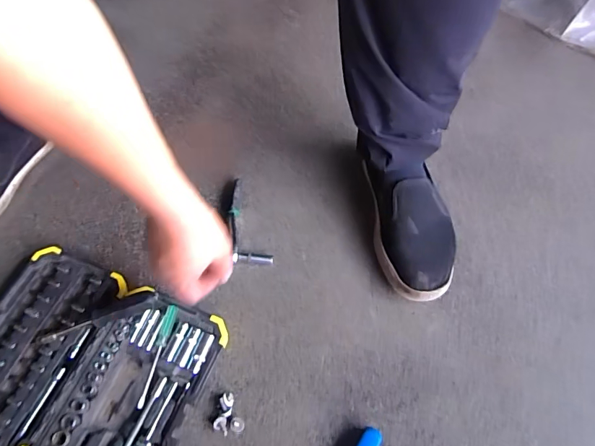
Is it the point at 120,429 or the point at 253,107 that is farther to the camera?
the point at 253,107

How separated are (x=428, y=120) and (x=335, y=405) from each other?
37.9cm

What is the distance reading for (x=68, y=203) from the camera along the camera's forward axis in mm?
654

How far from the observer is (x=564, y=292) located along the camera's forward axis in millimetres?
622

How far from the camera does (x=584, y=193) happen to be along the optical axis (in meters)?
0.714

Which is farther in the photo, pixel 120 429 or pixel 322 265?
pixel 322 265

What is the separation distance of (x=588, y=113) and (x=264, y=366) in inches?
30.09

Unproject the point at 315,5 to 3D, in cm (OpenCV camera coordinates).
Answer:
(3.9, -48.2, 91.6)

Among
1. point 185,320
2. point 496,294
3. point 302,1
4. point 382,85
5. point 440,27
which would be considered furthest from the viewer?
point 302,1

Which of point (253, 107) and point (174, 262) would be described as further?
point (253, 107)

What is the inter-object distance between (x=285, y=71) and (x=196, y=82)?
186 mm

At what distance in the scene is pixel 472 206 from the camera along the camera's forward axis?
0.693 m

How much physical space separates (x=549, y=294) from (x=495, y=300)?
3.18 inches

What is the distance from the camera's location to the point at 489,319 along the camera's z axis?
0.598m

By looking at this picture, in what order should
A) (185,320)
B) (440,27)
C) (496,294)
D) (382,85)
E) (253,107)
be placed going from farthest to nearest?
1. (253,107)
2. (496,294)
3. (185,320)
4. (382,85)
5. (440,27)

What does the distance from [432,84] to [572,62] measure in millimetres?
599

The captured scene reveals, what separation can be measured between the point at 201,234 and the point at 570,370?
514 mm

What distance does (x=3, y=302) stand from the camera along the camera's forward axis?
0.548m

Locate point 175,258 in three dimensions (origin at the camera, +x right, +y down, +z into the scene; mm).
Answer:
(-128, 37, 421)

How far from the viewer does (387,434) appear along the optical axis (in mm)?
519

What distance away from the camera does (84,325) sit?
1.788ft

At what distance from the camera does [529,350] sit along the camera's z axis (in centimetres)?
58.0

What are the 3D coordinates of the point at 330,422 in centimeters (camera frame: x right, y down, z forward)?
(4.0, 25.1, 52.1)
